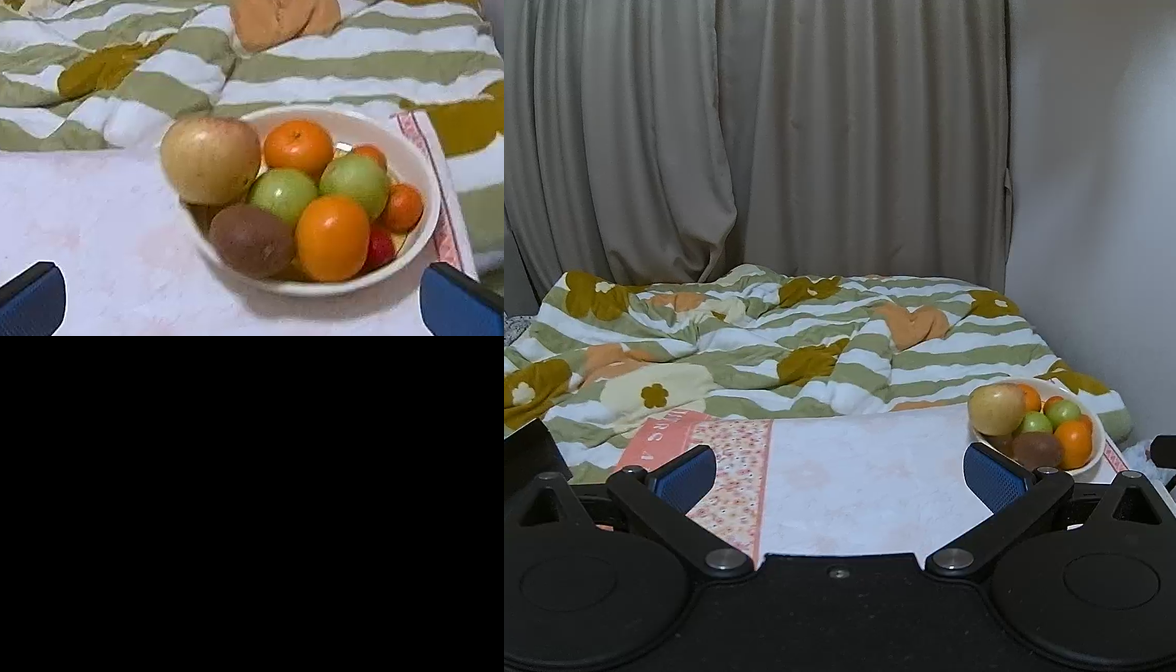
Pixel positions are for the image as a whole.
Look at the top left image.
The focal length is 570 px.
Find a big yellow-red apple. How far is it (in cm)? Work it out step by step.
Pixel: (209, 159)
Edge pixels: (160, 158), (259, 164)
Span in the image = √((259 − 160)² + (164 − 158)²) = 99 px
Real span ≈ 7.0 cm
Depth = focal length × real span ÷ span in the image = 570 × 7.0 ÷ 99 = 40.3 cm
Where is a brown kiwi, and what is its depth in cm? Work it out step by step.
Pixel: (252, 241)
Edge pixels: (211, 221), (291, 261)
Span in the image = √((291 − 211)² + (261 − 221)²) = 89 px
Real span ≈ 5.8 cm
Depth = focal length × real span ÷ span in the image = 570 × 5.8 ÷ 89 = 37.1 cm
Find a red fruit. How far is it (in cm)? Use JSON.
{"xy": [380, 250], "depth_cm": 38.9}
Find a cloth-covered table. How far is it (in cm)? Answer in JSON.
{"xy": [109, 266], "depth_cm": 42.3}
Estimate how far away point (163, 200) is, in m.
0.476
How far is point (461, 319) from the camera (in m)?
0.107
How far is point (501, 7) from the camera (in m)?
1.235
